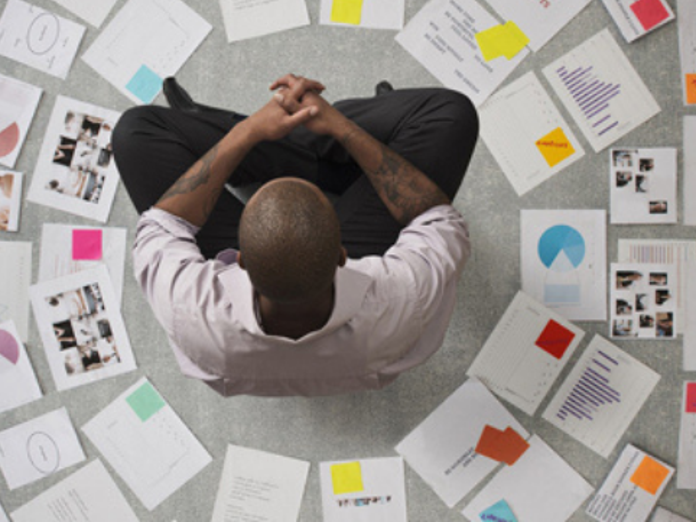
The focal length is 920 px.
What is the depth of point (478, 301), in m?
2.291
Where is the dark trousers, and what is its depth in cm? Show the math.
Location: (303, 158)
Opposite edges: (119, 167), (471, 152)
Apparent size = √((471 − 119)² + (167 − 152)²) = 352 px
Actual size ≈ 73.5 cm
Depth = focal length × actual size ÷ apparent size = 920 × 73.5 ÷ 352 = 192.1 cm
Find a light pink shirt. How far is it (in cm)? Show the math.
Location: (327, 356)
Opposite edges: (156, 315), (454, 304)
Apparent size = √((454 − 156)² + (315 − 304)²) = 298 px
Actual size ≈ 53.9 cm
Depth = focal length × actual size ÷ apparent size = 920 × 53.9 ÷ 298 = 166.4 cm
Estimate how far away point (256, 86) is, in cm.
234.6
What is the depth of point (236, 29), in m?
2.348
